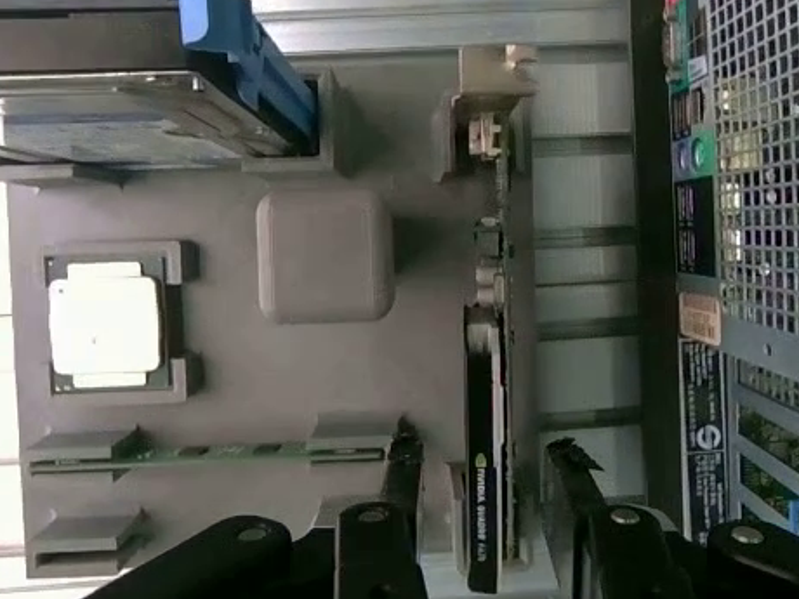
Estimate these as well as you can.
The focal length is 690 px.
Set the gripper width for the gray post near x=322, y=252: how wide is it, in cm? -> Something like 2.9 centimetres.
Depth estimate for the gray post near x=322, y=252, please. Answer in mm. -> Somewhere near 147 millimetres.
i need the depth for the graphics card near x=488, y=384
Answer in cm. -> It's about 21.4 centimetres away.
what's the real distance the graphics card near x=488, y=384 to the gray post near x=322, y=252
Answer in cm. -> Roughly 8.8 centimetres.
